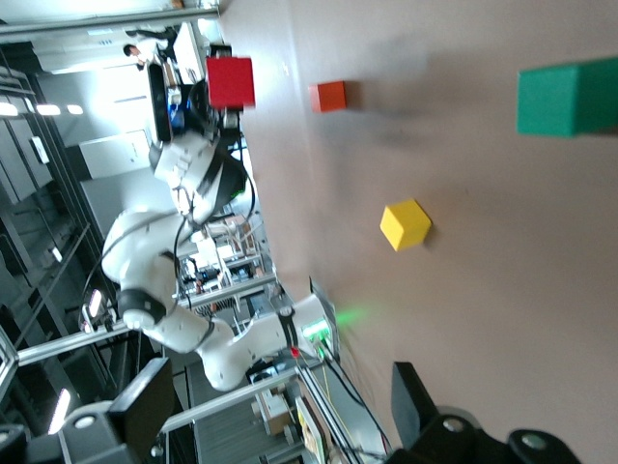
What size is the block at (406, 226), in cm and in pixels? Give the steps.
True size ≈ 7.2 cm
Endpoints: (392, 205), (418, 243)
Apparent size = √((418 - 392)² + (243 - 205)²) = 46 px
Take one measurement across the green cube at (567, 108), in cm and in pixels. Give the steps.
True size ≈ 4.9 cm
Endpoints: (567, 64), (567, 136)
Apparent size = 136 - 64 = 72 px
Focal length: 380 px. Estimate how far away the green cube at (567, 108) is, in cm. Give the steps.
Depth = focal length · true size / apparent size = 380 · 4.9 / 72 = 25.9 cm
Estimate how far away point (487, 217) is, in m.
0.431
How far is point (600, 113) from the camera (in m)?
0.270
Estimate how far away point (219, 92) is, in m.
0.471
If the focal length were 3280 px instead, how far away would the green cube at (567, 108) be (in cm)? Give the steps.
Depth = focal length · true size / apparent size = 3280 · 4.9 / 72 = 223.2 cm
